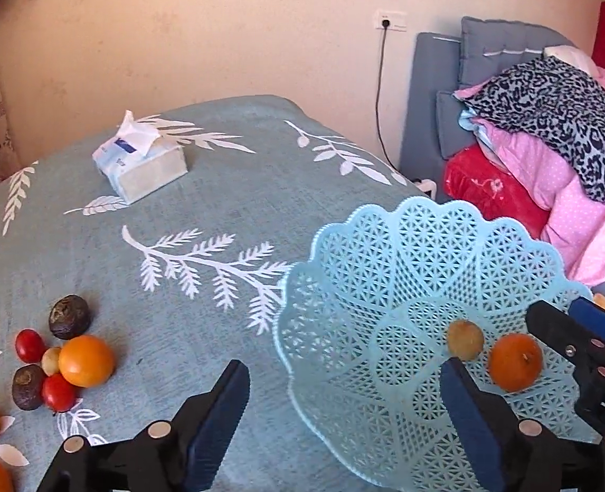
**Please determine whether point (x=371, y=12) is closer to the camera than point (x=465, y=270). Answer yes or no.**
no

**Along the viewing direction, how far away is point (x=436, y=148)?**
140.7 centimeters

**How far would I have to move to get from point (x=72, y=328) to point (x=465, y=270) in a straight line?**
32.4 centimeters

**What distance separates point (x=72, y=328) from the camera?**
21.1 centimeters

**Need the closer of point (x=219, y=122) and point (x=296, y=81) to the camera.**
point (x=219, y=122)

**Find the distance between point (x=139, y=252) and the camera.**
28.9 centimeters

